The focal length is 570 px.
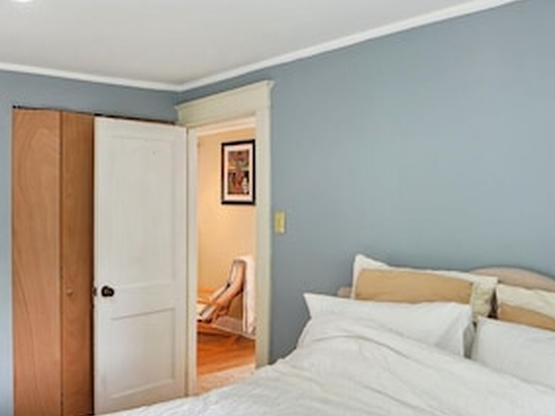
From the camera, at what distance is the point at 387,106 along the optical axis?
2.96 m

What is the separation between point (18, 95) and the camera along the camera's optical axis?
328 centimetres

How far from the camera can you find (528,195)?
2541mm

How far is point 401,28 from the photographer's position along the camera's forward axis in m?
2.88

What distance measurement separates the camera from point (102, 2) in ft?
7.48

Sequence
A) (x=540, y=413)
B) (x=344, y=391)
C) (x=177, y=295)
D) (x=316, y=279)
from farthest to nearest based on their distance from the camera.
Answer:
(x=177, y=295) > (x=316, y=279) > (x=344, y=391) > (x=540, y=413)

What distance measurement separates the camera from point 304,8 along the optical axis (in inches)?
101

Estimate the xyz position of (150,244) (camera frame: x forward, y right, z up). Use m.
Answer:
(3.73, -0.86, -0.24)

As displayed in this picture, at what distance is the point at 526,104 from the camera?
2.54 meters

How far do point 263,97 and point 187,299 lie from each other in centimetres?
151

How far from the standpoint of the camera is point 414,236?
9.39 ft

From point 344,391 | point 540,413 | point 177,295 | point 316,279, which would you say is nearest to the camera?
point 540,413

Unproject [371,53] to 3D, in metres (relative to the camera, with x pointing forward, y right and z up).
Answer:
(3.00, 0.43, 0.76)

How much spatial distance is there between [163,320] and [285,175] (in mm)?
1338

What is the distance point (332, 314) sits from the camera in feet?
8.34

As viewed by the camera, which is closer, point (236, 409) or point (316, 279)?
point (236, 409)

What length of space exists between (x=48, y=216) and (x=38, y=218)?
2.7 inches

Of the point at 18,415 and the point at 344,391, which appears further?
the point at 18,415

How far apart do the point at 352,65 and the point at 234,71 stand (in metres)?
0.86

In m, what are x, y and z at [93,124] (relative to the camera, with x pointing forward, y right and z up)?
(3.66, -1.24, 0.56)

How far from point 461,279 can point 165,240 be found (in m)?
1.97

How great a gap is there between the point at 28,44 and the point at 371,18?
1.72m

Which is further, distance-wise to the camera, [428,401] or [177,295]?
[177,295]
